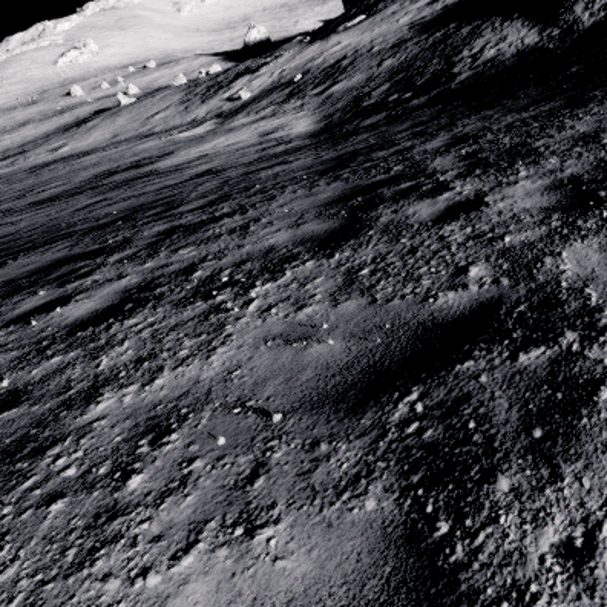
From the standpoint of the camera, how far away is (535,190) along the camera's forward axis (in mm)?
4442

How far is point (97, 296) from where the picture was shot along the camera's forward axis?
504 cm

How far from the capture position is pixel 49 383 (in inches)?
135

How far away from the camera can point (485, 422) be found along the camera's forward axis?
1889 mm

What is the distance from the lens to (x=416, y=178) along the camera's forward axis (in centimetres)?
615

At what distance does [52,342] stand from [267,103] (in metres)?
29.4

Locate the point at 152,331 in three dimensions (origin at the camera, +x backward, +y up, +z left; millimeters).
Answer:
(-3809, -234, 1104)

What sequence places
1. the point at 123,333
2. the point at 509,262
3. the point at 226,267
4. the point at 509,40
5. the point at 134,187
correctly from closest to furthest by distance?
the point at 509,262 → the point at 123,333 → the point at 226,267 → the point at 134,187 → the point at 509,40

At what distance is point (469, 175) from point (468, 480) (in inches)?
183

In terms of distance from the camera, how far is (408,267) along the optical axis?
3613 millimetres

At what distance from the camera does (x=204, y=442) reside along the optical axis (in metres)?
2.33

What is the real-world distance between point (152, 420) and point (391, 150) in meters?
7.22

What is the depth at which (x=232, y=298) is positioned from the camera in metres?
4.02

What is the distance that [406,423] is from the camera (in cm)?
202

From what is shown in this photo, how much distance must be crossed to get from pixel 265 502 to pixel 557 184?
159 inches

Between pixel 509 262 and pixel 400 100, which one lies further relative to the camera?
pixel 400 100

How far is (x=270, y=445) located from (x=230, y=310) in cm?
176

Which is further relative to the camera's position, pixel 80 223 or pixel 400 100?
pixel 400 100

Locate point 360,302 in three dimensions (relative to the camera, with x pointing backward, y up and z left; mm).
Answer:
(-3281, -7, -399)

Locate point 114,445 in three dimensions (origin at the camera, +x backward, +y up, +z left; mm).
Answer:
(-2524, -727, 940)

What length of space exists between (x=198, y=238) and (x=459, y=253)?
3.58m

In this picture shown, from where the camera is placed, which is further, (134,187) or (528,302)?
(134,187)

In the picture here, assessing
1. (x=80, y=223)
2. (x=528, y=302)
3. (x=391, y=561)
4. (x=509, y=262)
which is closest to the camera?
(x=391, y=561)
